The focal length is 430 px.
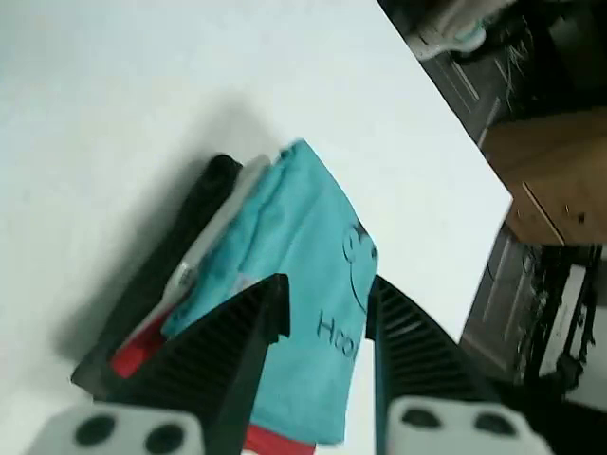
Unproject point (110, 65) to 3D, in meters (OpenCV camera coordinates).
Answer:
(-0.119, -0.096, 0.254)

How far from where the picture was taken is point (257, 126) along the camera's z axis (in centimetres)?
31.7

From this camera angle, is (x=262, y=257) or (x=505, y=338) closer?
(x=262, y=257)

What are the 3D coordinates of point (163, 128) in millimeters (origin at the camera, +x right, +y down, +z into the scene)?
(-95, -64, 274)

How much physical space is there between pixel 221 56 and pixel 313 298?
0.583 ft

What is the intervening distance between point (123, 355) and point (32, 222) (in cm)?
8.8

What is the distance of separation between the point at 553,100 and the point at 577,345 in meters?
1.11

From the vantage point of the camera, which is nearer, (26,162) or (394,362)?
(394,362)

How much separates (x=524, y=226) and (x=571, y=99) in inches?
24.32

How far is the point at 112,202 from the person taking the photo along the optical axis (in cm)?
25.6

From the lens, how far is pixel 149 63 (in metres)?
0.27

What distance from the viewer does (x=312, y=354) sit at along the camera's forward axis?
27.3 cm

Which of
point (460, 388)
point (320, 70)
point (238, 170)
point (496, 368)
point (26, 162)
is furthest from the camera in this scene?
point (496, 368)

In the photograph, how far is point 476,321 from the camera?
5.585ft

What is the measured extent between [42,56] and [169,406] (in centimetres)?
23.1

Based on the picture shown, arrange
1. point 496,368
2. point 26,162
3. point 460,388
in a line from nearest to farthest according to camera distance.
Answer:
point 460,388, point 26,162, point 496,368

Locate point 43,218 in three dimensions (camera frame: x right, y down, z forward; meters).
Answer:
(-0.147, -0.005, 0.235)

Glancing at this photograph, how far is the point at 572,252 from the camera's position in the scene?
6.675 ft

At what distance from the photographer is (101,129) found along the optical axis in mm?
252

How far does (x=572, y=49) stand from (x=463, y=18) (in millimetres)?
909

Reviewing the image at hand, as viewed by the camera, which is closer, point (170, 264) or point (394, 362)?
point (394, 362)

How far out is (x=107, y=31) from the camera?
0.829 ft

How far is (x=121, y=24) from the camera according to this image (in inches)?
10.12
